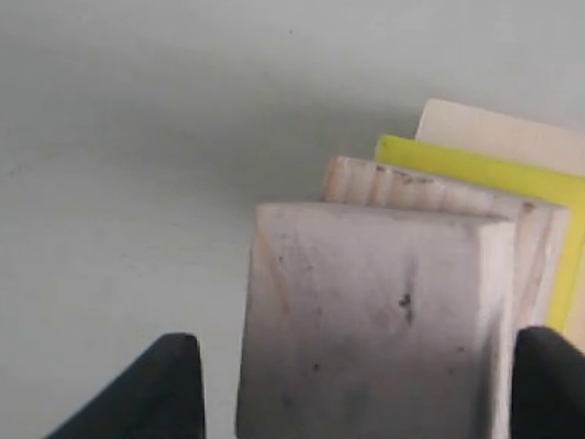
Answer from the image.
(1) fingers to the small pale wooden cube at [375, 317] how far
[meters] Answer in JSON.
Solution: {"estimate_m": 0.013}
